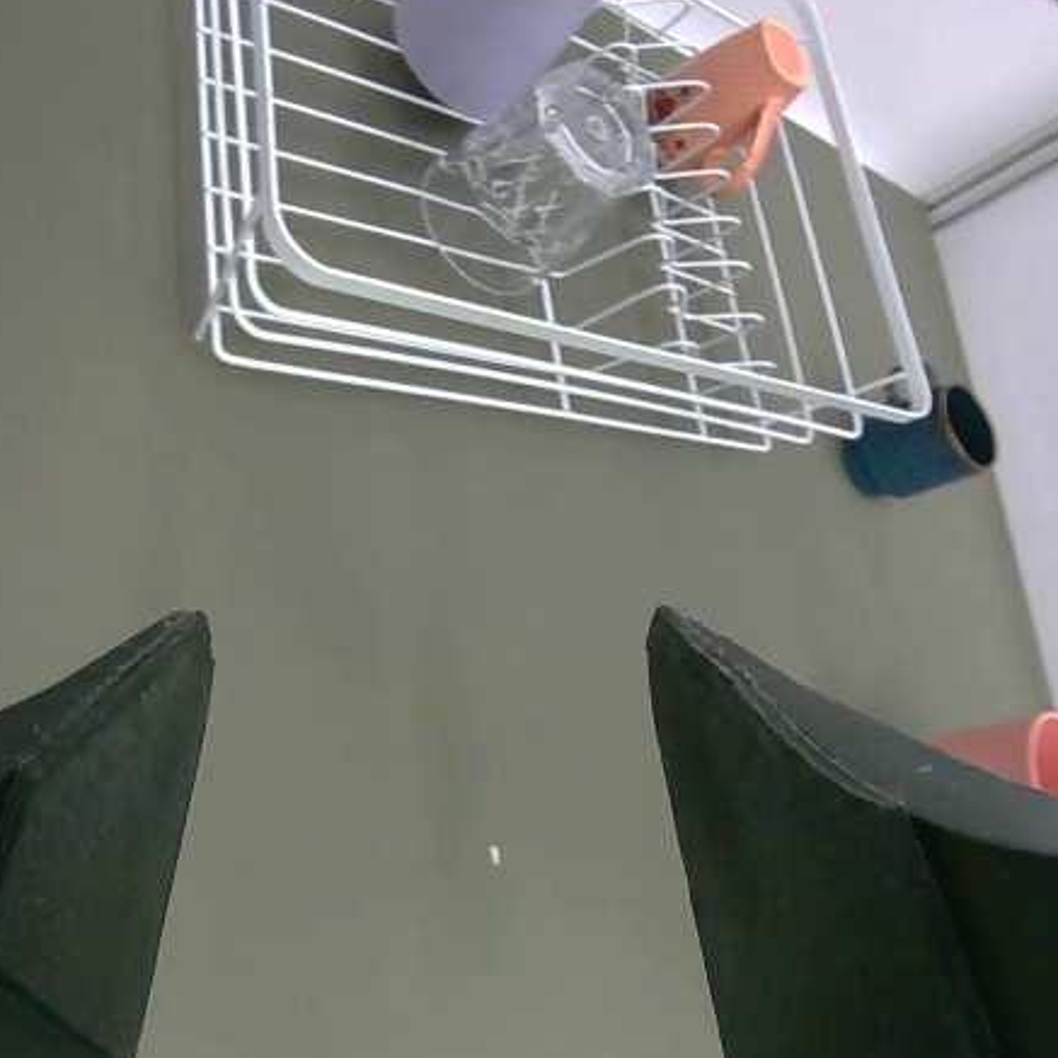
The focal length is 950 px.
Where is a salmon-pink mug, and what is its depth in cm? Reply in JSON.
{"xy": [725, 100], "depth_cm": 57.2}
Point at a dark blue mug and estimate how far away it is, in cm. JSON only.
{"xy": [901, 461], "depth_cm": 64.0}
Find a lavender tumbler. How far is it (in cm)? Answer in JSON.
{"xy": [492, 13], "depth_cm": 46.7}
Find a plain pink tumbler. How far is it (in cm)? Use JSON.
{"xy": [1042, 751], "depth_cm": 51.5}
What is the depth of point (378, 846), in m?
0.381
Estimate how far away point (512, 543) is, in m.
0.469
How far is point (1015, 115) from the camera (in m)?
0.842
